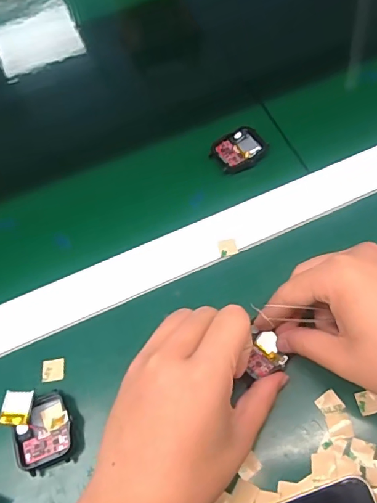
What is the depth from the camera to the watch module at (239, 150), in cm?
39.7
